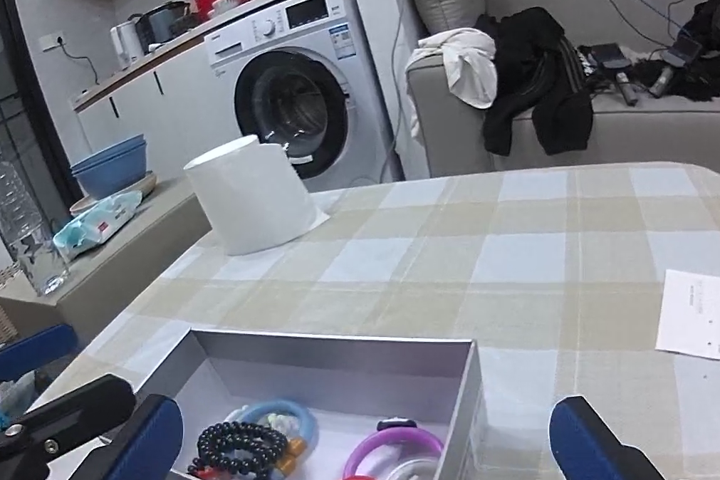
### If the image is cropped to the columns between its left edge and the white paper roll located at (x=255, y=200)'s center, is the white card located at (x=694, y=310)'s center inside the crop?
No

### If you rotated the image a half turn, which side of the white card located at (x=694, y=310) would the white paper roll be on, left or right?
Right

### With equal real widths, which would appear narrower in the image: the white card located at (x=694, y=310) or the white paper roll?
The white paper roll

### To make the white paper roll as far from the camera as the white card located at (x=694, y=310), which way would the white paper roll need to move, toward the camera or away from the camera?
Toward the camera

